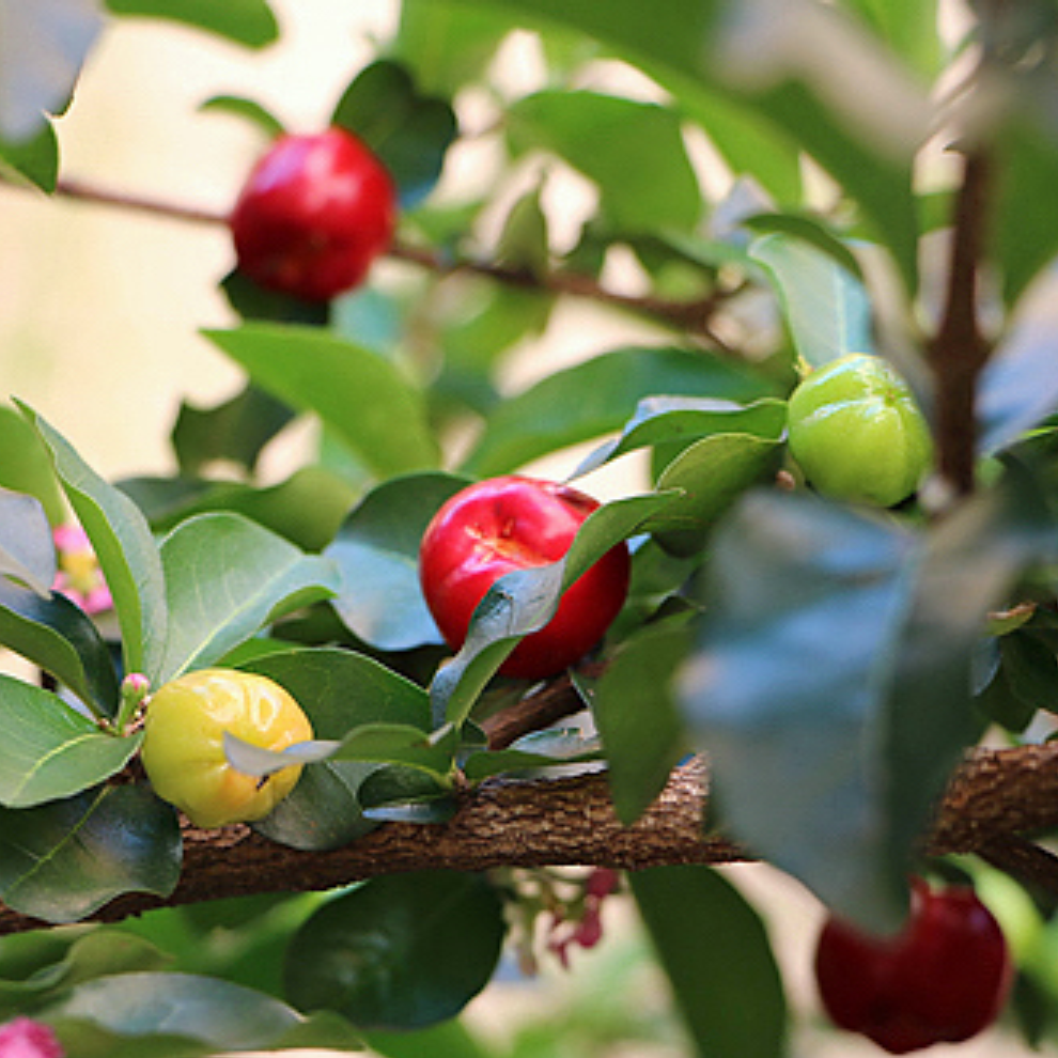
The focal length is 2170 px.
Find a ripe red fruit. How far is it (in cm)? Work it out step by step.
Position in the image: (514, 546)
Edge pixels: (440, 511), (607, 626)
Size in pixels = sqrt((607 - 440)^2 + (626 - 511)^2) = 203 px
Actual size: about 2.5 cm
Distance from the camera = focal length * actual size / size in pixels = 2170 * 2.5 / 203 = 26.7 cm
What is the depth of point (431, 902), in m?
0.299
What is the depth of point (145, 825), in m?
0.240
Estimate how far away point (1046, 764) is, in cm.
22.1
